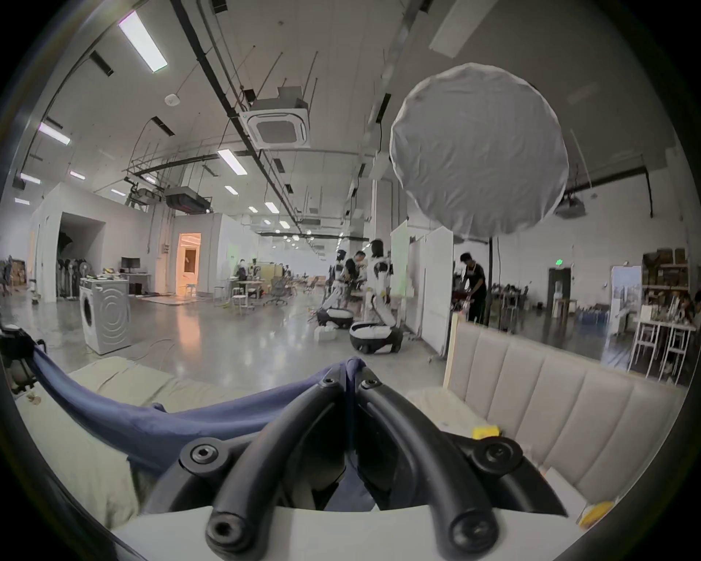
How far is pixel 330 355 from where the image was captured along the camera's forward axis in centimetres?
265.5

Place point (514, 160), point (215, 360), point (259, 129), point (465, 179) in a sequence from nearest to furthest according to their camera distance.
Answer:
point (514, 160) < point (465, 179) < point (215, 360) < point (259, 129)

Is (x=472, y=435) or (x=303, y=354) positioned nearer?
(x=472, y=435)

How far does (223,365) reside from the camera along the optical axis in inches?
75.96

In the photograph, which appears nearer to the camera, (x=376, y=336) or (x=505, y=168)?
(x=505, y=168)

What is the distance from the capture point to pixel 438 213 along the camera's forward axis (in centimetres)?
95.2

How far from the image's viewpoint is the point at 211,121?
10.464 feet

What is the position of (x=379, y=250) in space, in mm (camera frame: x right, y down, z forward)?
(393, -420, 2823)

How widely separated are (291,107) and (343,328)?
3.806m

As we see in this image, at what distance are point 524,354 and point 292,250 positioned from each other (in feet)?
21.934

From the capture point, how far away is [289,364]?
224.1cm

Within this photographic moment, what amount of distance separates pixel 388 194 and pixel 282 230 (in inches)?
141.98

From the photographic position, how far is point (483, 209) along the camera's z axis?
800 mm

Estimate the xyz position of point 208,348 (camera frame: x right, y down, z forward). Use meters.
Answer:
(-1.913, 0.913, 2.274)

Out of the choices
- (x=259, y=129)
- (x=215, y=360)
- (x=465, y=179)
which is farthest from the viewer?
(x=259, y=129)

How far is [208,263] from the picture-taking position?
5.774 m

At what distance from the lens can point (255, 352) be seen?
2.434 meters

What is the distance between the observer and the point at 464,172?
74.6 cm

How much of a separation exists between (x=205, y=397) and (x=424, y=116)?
4.984 feet

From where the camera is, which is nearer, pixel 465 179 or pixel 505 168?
pixel 505 168

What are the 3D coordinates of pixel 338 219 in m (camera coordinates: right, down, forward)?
(-0.401, -1.983, 6.495)

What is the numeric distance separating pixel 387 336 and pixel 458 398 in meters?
1.848

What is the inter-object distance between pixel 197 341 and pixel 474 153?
3568 mm
